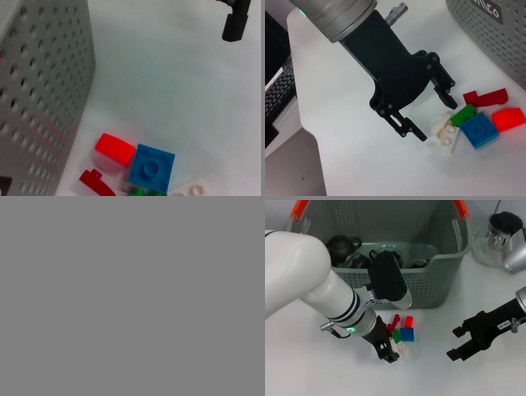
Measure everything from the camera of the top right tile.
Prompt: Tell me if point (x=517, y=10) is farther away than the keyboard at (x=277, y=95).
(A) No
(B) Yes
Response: A

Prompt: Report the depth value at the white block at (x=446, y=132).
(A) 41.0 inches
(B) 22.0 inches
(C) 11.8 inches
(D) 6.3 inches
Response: C

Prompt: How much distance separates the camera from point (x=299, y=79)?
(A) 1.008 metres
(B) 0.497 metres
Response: B

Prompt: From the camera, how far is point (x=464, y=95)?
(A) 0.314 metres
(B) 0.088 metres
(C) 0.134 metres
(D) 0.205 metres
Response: A

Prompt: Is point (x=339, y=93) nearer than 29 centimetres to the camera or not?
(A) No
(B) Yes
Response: A

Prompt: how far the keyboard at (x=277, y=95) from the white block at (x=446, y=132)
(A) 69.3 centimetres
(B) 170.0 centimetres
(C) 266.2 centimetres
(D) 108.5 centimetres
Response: A

